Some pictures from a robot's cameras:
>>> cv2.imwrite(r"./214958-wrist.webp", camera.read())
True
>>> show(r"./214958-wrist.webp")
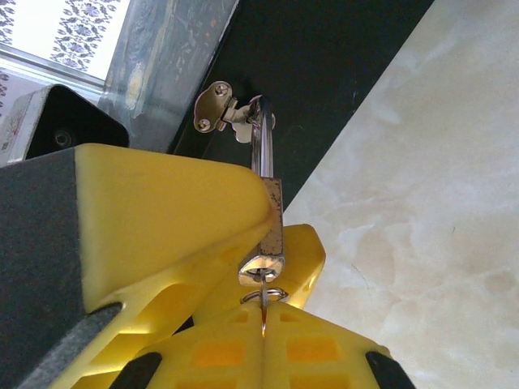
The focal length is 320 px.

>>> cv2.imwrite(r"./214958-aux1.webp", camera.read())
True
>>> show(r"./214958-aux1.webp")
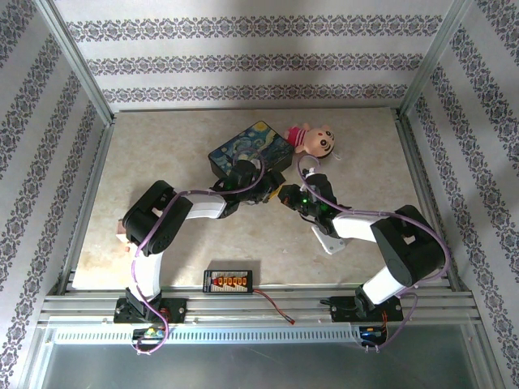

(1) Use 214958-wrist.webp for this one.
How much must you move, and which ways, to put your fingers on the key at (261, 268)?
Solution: 1 mm to the left, 16 mm up and 2 mm forward.
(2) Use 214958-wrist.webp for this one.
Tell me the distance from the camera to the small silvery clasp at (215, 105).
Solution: 118 mm.
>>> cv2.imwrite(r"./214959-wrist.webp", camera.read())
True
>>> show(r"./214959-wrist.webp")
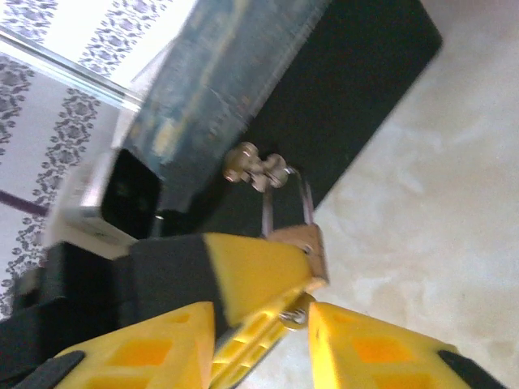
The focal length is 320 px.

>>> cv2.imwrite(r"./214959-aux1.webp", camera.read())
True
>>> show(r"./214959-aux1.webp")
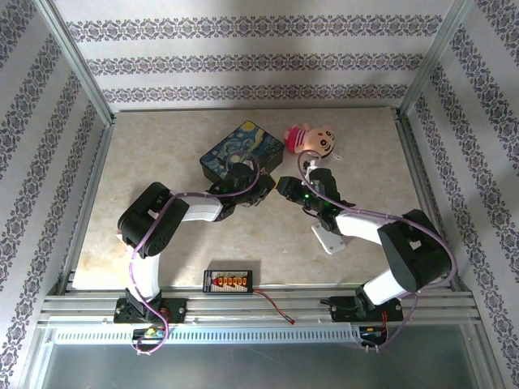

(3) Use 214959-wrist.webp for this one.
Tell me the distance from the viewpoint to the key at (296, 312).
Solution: 125 mm.
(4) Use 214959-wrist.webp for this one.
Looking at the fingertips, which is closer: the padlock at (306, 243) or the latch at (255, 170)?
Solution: The padlock.
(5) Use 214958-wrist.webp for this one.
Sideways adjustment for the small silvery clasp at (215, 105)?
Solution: 18 mm to the left.
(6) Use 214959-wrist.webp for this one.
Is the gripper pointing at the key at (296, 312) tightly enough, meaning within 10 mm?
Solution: No.
